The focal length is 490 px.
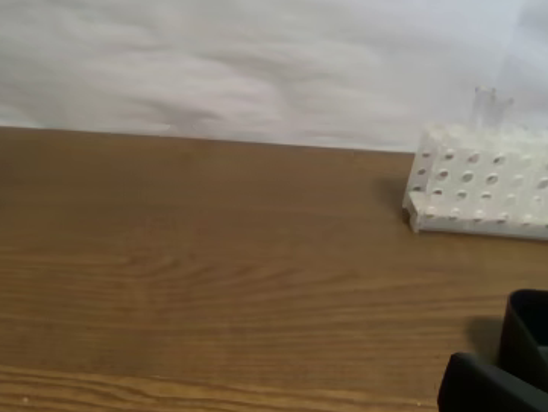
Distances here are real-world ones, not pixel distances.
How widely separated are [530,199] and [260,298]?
10.66 inches

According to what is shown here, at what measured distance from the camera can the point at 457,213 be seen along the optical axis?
0.49m

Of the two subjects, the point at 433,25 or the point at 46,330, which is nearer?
the point at 46,330

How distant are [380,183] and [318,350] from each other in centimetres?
27.3

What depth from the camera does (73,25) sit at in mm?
550

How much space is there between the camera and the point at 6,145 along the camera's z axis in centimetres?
55.2

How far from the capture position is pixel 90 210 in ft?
1.49

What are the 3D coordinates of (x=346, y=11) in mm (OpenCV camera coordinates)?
(79, -218, 566)

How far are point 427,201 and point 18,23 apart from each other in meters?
0.50

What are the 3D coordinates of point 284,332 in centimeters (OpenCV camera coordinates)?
(0.6, 8.9, 35.2)

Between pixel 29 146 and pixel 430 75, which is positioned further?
pixel 430 75

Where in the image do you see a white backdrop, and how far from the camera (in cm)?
[179, 19], 55.6 cm

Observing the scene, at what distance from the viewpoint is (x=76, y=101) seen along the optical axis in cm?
59.4

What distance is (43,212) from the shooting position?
0.44 metres

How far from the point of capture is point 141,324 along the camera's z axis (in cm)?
33.8

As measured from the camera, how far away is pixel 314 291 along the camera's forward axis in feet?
1.29

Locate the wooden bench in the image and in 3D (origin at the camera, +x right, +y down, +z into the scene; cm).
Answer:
(103,262), at (-14.1, 4.7, 39.1)

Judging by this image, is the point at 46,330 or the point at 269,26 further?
the point at 269,26

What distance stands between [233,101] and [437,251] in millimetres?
296
